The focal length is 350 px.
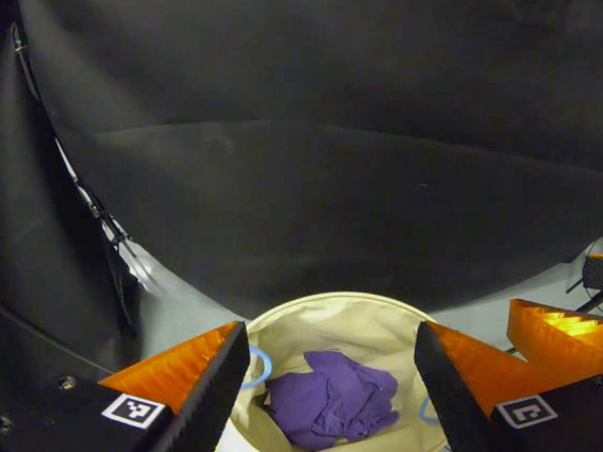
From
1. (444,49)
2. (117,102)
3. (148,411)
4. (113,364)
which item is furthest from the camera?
(113,364)

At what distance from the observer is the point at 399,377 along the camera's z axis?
659 mm

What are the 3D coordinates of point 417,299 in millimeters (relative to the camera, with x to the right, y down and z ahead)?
(312, 236, 879)

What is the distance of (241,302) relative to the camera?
0.929 m

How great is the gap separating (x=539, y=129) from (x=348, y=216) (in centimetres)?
37.2

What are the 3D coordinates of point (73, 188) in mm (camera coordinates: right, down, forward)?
(-459, -67, 570)

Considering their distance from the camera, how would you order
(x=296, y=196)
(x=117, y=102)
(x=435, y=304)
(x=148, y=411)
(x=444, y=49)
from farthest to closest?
1. (x=435, y=304)
2. (x=296, y=196)
3. (x=117, y=102)
4. (x=444, y=49)
5. (x=148, y=411)

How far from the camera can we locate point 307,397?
662 millimetres

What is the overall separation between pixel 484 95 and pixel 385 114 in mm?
144

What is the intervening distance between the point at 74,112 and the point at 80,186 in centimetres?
21.7

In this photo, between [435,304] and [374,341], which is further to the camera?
[435,304]

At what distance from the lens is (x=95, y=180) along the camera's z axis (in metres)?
0.544

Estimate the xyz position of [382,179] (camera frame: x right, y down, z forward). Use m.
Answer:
(0.127, -0.083, 0.519)

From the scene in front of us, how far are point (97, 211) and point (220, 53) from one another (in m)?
0.533

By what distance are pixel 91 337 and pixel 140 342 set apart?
11.58 inches

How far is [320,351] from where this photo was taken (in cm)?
72.9

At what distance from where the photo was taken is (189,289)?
39.97 inches

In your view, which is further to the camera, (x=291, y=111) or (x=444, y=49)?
(x=291, y=111)

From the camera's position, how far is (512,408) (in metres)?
0.069

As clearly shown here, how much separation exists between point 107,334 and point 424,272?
30.76 inches

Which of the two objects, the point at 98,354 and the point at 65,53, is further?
the point at 98,354

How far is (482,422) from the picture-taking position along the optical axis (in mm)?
73

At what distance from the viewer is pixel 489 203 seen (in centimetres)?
56.2
